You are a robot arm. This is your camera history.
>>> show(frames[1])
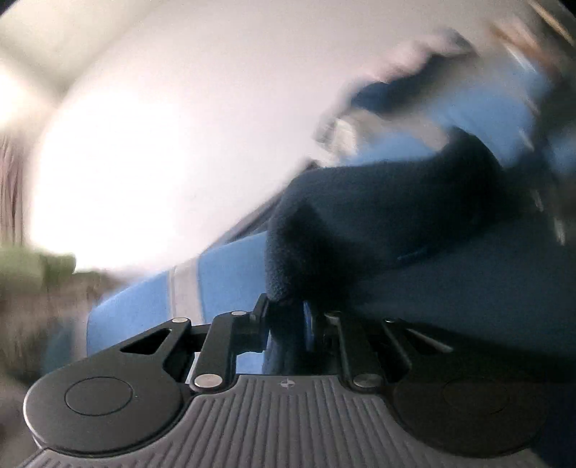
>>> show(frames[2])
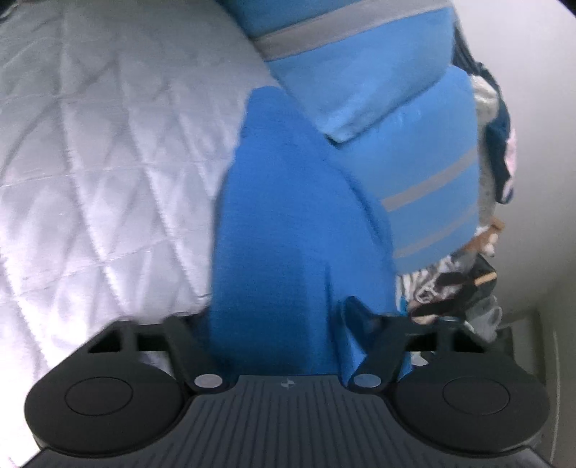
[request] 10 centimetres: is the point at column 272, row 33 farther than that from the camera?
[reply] yes
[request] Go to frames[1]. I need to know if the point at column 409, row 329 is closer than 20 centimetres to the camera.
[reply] yes
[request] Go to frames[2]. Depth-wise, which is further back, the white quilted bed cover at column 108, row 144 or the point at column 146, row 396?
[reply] the white quilted bed cover at column 108, row 144
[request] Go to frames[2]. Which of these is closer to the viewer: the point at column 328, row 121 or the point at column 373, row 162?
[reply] the point at column 328, row 121
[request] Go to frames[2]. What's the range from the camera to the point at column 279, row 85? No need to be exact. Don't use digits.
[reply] thirty-three centimetres
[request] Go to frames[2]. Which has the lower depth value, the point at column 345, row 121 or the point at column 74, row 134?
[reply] the point at column 74, row 134
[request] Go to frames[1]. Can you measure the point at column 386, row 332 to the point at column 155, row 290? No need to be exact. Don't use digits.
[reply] thirty centimetres
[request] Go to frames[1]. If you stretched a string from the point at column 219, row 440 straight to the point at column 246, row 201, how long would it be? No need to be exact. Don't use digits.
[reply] sixty-six centimetres
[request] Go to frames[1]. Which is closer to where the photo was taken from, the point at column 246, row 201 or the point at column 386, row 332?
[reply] the point at column 386, row 332
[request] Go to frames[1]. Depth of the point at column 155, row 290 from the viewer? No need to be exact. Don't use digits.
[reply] thirty-one centimetres
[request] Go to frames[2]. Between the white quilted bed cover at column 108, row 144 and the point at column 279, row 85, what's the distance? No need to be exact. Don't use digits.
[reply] twenty-nine centimetres
